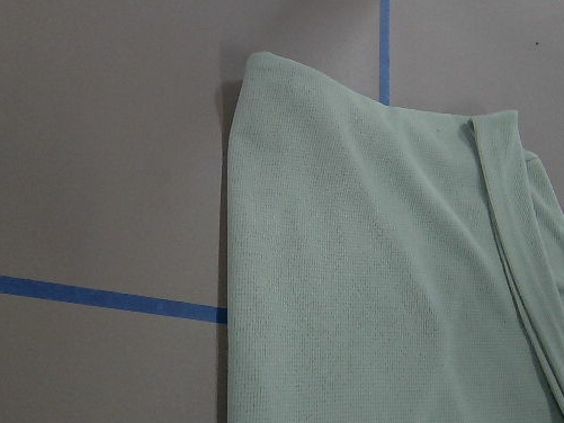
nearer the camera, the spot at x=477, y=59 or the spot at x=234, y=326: The spot at x=234, y=326.
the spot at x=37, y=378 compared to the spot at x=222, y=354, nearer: The spot at x=37, y=378.
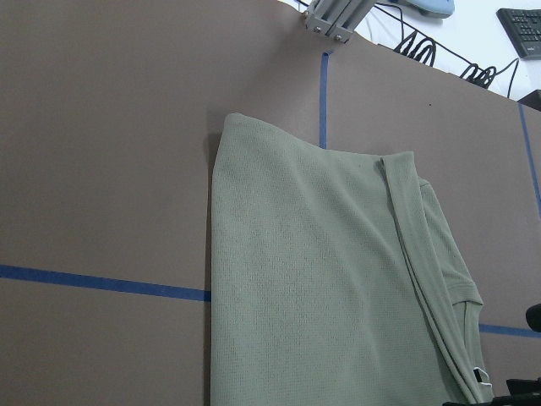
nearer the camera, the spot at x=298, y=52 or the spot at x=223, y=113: The spot at x=223, y=113.
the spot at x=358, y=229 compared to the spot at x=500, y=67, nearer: The spot at x=358, y=229.
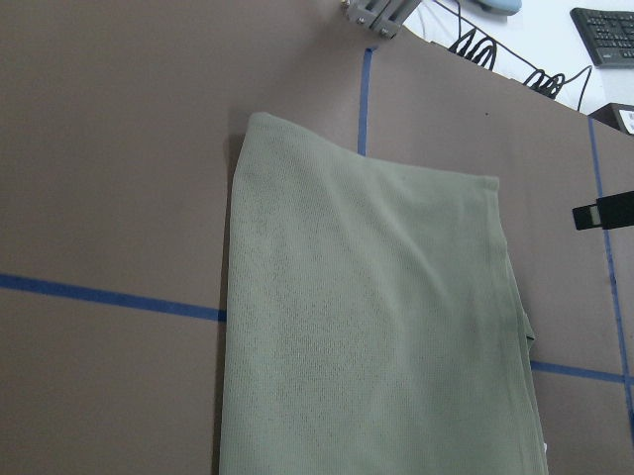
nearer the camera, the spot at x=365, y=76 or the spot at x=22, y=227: The spot at x=22, y=227.
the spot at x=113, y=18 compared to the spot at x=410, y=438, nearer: The spot at x=113, y=18.
